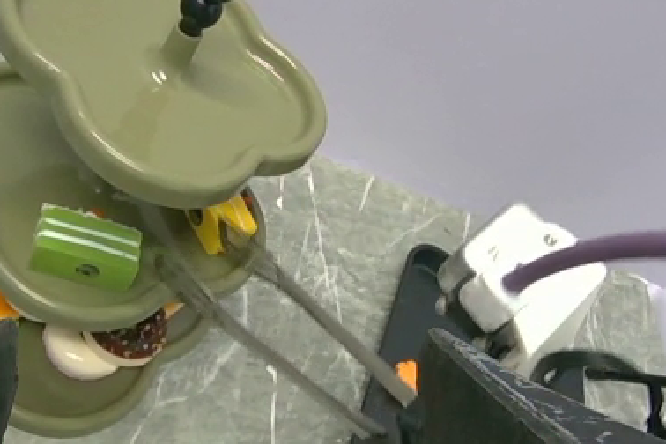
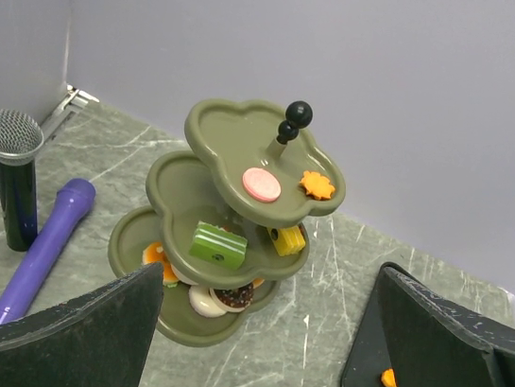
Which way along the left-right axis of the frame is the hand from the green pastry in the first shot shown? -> Right
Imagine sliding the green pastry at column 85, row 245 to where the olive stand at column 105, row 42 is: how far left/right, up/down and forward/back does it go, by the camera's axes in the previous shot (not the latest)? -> Right: 0.018 m, up: 0.115 m and back: 0.030 m
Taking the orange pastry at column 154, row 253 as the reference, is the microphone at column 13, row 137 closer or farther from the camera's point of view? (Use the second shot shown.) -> Closer
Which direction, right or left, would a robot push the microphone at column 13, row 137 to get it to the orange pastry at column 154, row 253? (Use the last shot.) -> Right
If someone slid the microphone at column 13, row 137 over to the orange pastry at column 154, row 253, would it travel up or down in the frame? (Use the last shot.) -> Down
